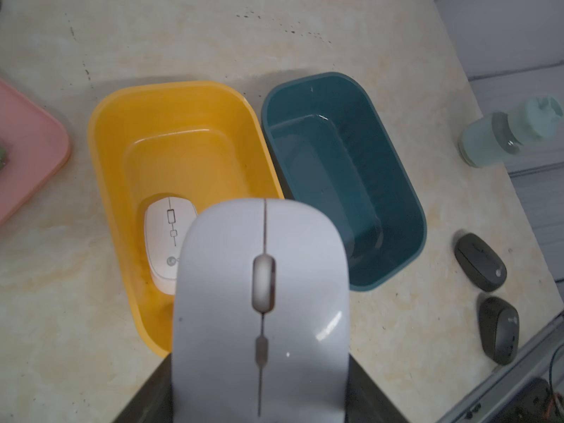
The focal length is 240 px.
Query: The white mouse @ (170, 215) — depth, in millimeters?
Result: 247 mm.
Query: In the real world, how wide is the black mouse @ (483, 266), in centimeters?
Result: 5.7 cm.
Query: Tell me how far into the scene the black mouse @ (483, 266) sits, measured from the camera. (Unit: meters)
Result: 0.375 m.
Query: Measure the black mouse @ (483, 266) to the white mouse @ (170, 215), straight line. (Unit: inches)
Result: 18.8 in.
